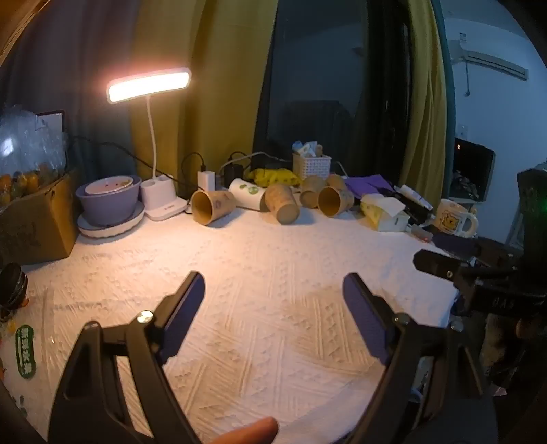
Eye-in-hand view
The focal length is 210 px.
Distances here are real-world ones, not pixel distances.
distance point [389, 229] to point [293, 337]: 35.7 centimetres
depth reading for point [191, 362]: 16.2 centimetres
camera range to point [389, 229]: 43.7 centimetres
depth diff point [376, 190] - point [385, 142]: -39.8 centimetres
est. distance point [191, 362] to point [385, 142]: 126.6 centimetres
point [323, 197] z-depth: 50.9 centimetres
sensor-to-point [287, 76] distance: 60.0 centimetres
